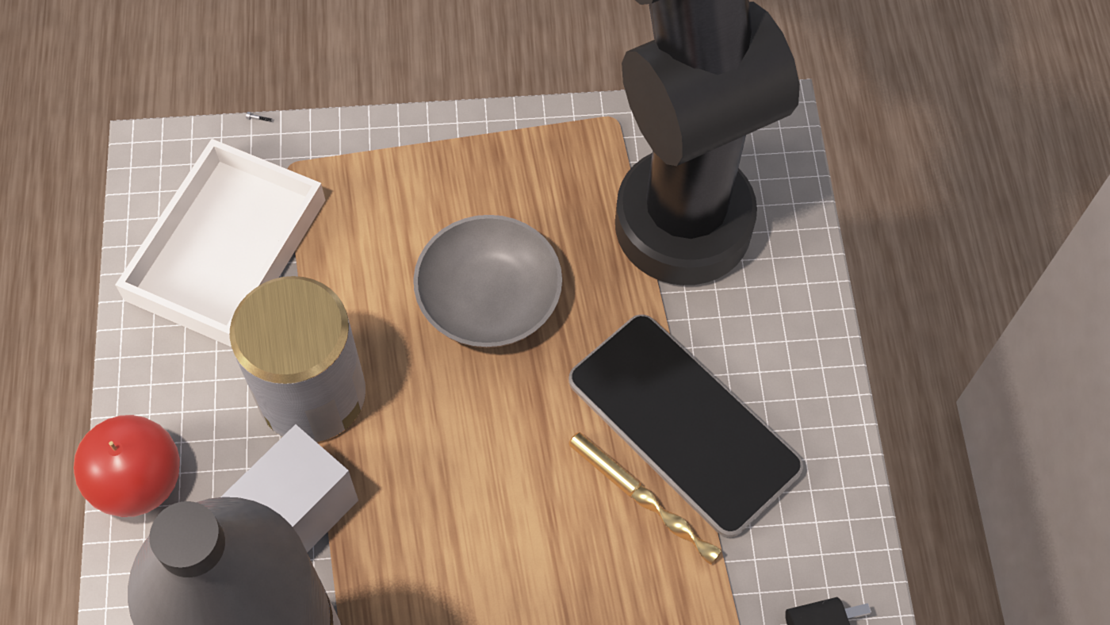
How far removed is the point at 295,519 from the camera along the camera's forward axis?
2.958 feet

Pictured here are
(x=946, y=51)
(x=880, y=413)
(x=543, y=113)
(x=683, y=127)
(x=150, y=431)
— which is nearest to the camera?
(x=683, y=127)

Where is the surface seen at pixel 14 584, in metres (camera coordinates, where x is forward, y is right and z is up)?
(1.687, -0.627, -0.315)

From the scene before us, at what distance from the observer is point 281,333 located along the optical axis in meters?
0.900

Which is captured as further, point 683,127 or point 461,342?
point 461,342

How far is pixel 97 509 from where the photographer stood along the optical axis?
96.6 centimetres

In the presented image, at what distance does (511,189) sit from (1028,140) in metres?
1.133

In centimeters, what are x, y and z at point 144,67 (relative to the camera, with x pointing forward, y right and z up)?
(200.9, -56.8, 33.9)

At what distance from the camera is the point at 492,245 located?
3.425 feet

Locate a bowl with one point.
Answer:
(488, 281)

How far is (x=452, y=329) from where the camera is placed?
101.1 cm

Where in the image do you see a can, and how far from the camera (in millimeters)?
(299, 357), 893 millimeters

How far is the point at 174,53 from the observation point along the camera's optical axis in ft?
6.627

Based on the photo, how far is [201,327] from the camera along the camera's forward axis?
3.308 feet

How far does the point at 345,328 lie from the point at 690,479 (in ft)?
0.826

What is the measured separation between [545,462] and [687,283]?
0.167 m

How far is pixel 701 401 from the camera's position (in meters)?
0.994

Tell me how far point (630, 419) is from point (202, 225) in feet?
1.126

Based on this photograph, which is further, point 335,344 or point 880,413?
point 880,413
